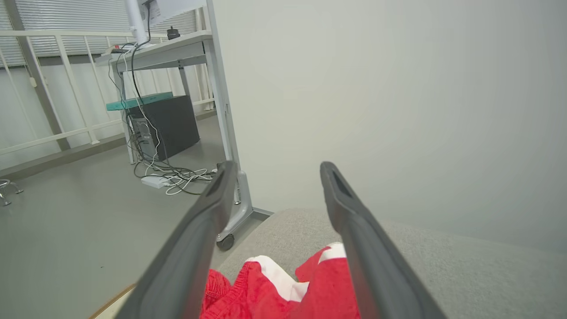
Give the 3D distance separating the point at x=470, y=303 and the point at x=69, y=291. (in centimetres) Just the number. 117.5
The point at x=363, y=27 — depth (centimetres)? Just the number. 50.6
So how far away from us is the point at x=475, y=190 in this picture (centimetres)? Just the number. 51.0
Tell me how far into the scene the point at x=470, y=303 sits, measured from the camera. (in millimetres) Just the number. 217
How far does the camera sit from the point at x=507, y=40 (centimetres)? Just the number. 39.3
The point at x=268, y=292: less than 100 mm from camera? no
